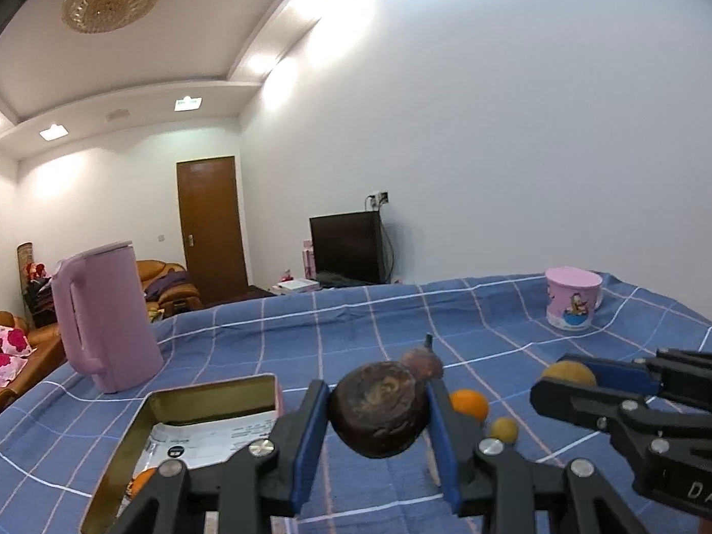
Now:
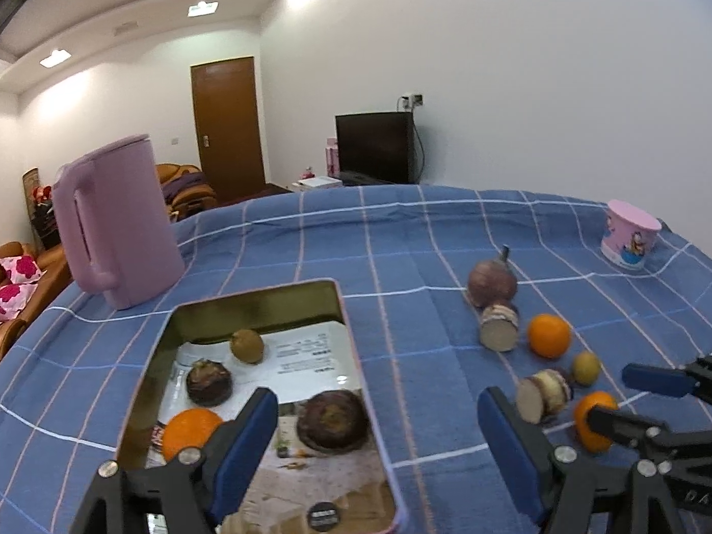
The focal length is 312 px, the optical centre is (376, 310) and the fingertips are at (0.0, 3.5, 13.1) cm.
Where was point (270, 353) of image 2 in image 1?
[227, 434]
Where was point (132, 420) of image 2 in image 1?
[108, 477]
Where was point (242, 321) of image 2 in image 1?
[206, 408]
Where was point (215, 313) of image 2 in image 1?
[184, 400]
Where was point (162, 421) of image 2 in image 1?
[134, 478]
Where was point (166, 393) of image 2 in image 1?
[140, 460]
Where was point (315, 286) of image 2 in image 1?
[262, 380]
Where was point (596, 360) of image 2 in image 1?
[511, 423]
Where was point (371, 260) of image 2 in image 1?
[320, 358]
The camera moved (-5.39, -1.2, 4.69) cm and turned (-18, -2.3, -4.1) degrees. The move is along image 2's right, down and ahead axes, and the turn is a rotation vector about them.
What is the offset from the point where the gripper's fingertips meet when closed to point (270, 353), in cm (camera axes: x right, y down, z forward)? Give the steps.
Same point in image 1: (227, 434)
Lens distortion: too large to triangulate
Depth ≈ 24.8 cm
Right of the camera ≈ -8.8 cm
Down from the camera ≈ 3.6 cm
From the fingertips = (right, down, depth) − fingertips = (-8.8, 3.6, 24.8) − (0.0, 3.5, 13.1) = (-8.8, 0.1, 11.7) cm
Between the fingers? no
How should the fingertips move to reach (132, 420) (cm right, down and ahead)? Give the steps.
Same point in image 1: (108, 477)
Lens distortion: too large to triangulate
Depth ≈ 13.6 cm
Right of the camera ≈ -14.7 cm
Down from the camera ≈ 6.6 cm
From the fingertips = (right, down, depth) − fingertips = (-14.7, 6.6, 13.6) − (0.0, 3.5, 13.1) = (-14.7, 3.1, 0.5) cm
Between the fingers? no
